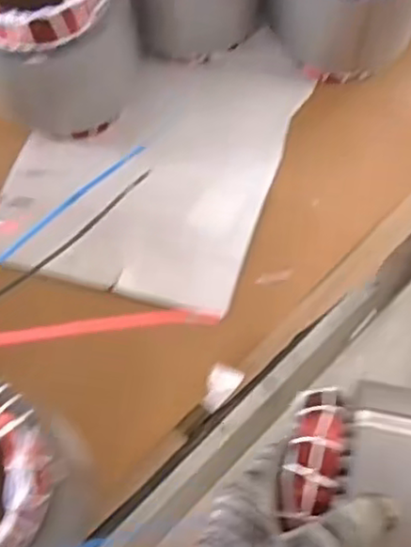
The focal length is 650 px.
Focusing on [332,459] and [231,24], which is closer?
[332,459]

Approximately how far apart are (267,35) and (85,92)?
21.5 cm

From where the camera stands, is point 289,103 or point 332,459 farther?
point 289,103

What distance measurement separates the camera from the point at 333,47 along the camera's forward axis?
0.64m

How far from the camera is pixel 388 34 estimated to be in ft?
2.08

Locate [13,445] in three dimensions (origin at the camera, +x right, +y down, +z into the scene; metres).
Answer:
(-0.118, 0.108, 0.411)

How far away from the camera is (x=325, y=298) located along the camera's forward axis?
60.2cm

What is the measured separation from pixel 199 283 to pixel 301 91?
24.0cm

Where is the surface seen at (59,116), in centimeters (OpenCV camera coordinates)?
(-13.6, -14.8, 63.3)

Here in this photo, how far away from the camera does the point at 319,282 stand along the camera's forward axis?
60.6 cm

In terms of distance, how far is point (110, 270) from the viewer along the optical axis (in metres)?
0.61

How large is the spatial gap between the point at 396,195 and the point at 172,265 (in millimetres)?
229

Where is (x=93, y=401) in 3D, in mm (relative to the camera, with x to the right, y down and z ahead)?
(-106, 123, 630)

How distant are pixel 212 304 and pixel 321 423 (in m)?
0.28

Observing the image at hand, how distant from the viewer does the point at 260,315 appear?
0.60 m

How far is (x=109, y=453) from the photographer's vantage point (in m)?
0.63

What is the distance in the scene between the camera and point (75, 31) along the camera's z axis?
550 mm

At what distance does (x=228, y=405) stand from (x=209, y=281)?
11.9 centimetres

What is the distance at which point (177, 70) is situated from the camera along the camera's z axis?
70.6cm

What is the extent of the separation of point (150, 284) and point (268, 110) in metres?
0.23
